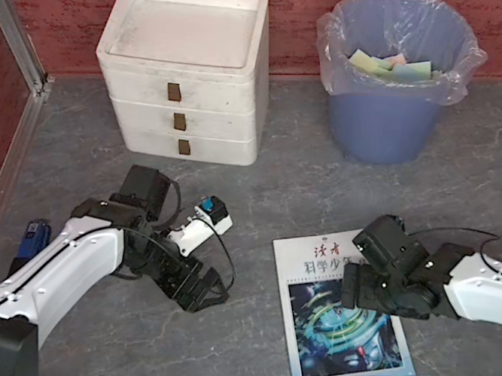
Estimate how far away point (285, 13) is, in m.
1.128
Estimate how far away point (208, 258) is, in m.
0.957
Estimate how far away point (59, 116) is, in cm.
117.2
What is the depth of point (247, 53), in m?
0.920
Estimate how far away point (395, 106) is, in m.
0.924
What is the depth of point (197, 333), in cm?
87.3
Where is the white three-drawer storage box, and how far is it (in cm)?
(184, 63), 91.6 cm
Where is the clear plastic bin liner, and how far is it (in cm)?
(382, 41), 106.3 cm
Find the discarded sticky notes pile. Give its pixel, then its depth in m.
(393, 65), 1.066 m
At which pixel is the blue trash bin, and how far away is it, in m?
(383, 122), 0.983 m
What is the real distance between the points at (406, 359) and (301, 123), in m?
0.504
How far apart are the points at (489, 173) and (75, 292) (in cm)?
82.6
